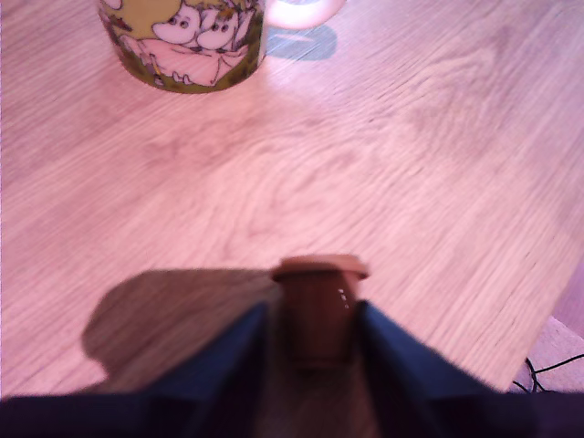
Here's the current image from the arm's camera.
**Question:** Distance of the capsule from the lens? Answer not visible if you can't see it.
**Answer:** roughly 12 cm

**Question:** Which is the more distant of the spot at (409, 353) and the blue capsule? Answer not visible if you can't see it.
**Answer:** not visible

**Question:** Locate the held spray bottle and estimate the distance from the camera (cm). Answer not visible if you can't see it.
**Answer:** not visible

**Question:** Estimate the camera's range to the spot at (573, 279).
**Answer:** roughly 16 cm

